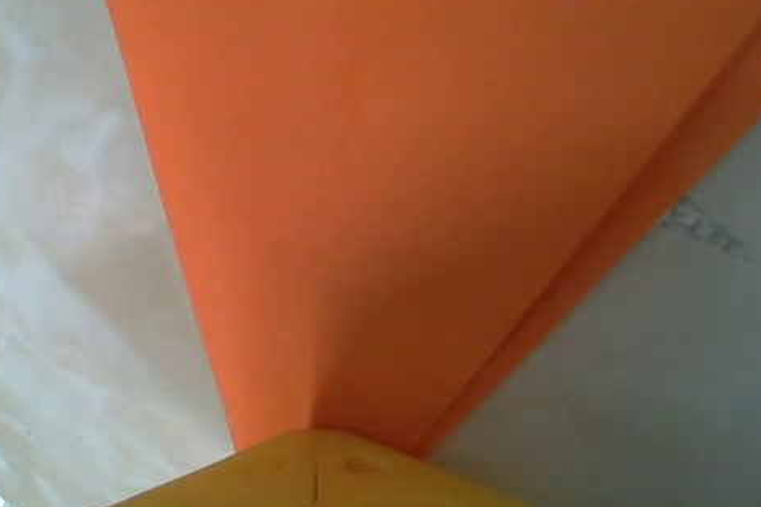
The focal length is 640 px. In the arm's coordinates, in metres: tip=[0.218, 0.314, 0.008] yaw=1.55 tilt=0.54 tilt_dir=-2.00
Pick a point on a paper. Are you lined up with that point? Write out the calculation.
Paper: pixel (447, 119)
Spot straight below the gripper: (322, 460)
Gap right in the picture ≈ 0.017 m
Gap up in the picture ≈ 0.050 m
Picture right, in the arm's axes = (cos(yaw), sin(yaw)) = (cos(1.55), sin(1.55)) = (0.021, 1.000)
Picture up, in the arm's axes = (-sin(yaw), cos(yaw)) = (-1.000, 0.021)
Move = gap right × picture right + gap up × picture up = 0.017 × (0.021, 1.000) + 0.050 × (-1.000, 0.021) = (-0.050, 0.018) m
New position = tip + move = (0.218, 0.314) + (-0.050, 0.018) = (0.168, 0.332) m
Distance to move = √((-0.050)² + 0.018²) = 0.053 m
Lined up (within 0.02 m)? 0.053 ≥ 0.02, so no
